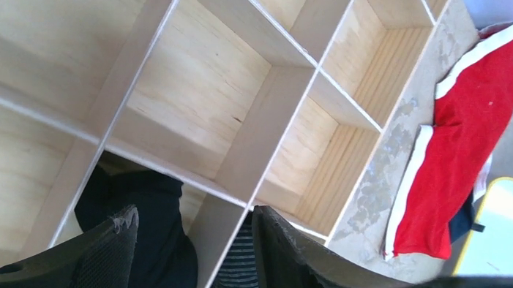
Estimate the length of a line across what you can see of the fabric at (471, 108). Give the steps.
Physical size ≈ 34.2 cm
Endpoints: (416, 252), (503, 25)
Size in pixels = √((503 - 416)² + (252 - 25)²) = 243 px
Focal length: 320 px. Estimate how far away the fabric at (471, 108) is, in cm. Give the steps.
Distance from the camera = focal length · physical size / size in pixels = 320 · 34.2 / 243 = 45.0 cm
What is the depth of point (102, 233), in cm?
10.4
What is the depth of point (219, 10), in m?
0.207
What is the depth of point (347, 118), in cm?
28.9
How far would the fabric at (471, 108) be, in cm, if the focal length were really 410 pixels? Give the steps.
Distance from the camera = focal length · physical size / size in pixels = 410 · 34.2 / 243 = 57.7 cm
